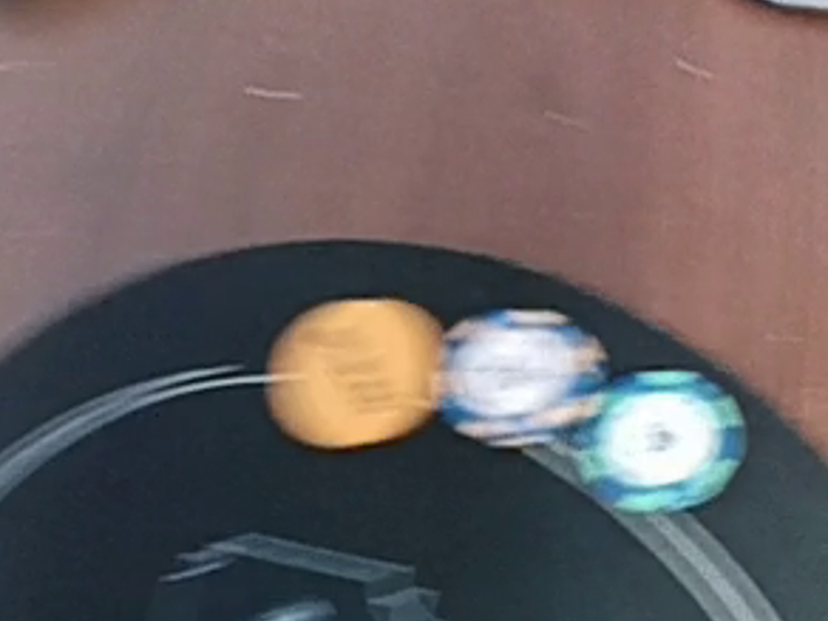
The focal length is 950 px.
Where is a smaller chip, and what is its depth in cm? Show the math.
Position in the image: (520, 372)
Edges: (443, 378), (605, 378)
Size in the image = 605 - 443 = 162 px
True size ≈ 5.1 cm
Depth = focal length × true size / size in the image = 950 × 5.1 / 162 = 29.9 cm
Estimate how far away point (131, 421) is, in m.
0.340
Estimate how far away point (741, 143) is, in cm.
29.5
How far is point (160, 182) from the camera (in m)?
0.375
